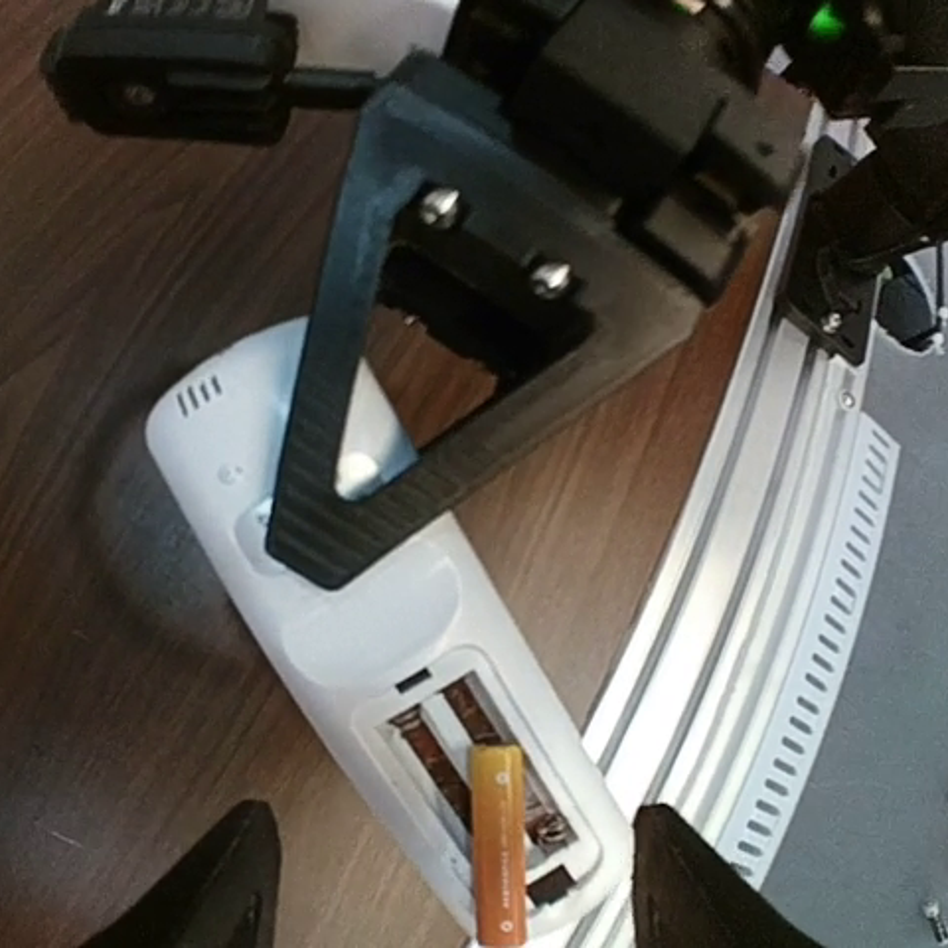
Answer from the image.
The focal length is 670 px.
(1) how much to move the arm left or right and up or down so it lines up with the remote at (374, 593)
Report lengths in centimetres.
Solution: 1.4 cm to the left / 2.4 cm up
(2) what's the forward distance to the remote at (374, 593) from the fingertips along the gripper's axis
Report lengths in centimetres.
Solution: roughly 3.4 cm
